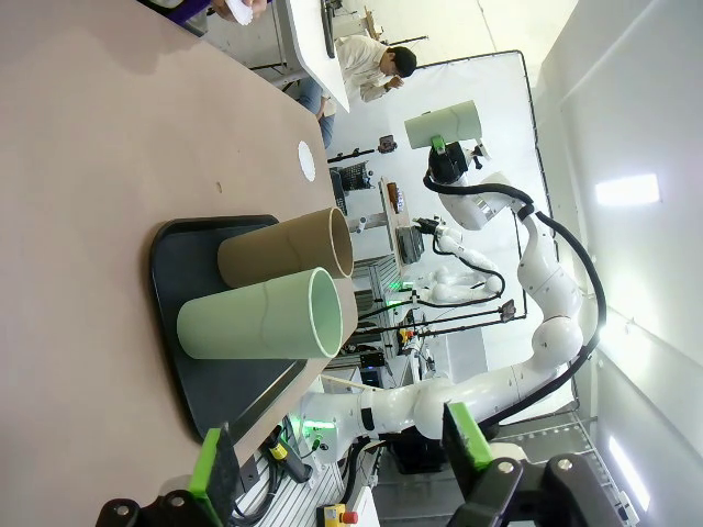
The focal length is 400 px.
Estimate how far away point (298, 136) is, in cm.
86.3
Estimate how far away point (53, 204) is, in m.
0.253
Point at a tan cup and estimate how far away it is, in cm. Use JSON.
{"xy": [287, 258], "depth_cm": 44.4}
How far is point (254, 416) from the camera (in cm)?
48.8
